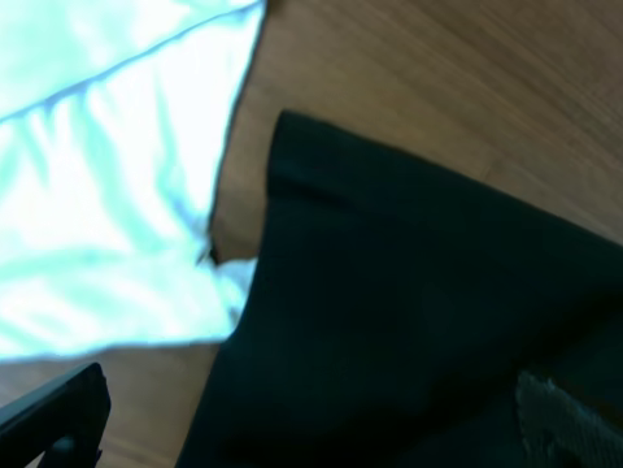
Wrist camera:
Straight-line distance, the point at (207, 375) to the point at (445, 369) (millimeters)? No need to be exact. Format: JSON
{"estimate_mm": 140}
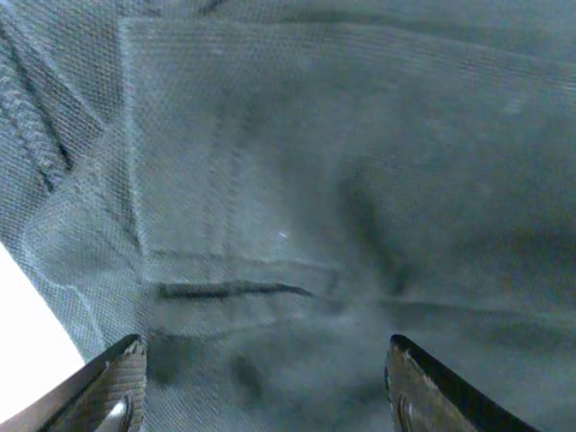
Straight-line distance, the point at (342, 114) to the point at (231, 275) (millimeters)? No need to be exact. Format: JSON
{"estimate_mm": 50}
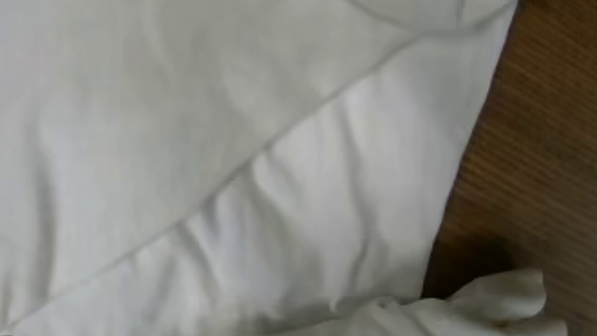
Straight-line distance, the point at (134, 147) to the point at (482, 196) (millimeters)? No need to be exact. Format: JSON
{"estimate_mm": 111}
